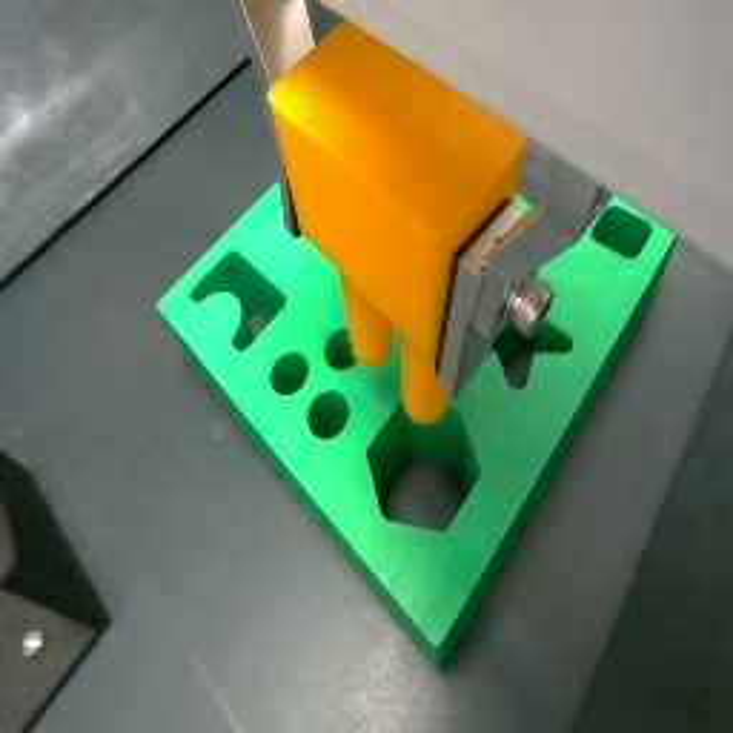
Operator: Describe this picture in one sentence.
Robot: A gripper holds an orange block with rounded prongs above a green board with variously shaped holes.
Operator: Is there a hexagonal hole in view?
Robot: Yes, there is.
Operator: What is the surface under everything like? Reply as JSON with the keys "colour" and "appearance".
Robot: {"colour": "grey", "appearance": "flat and smooth, with a few light scratches"}
Operator: is the camera less than 30 cm away from the board near (562,387)
Reply YES or NO.
Robot: YES
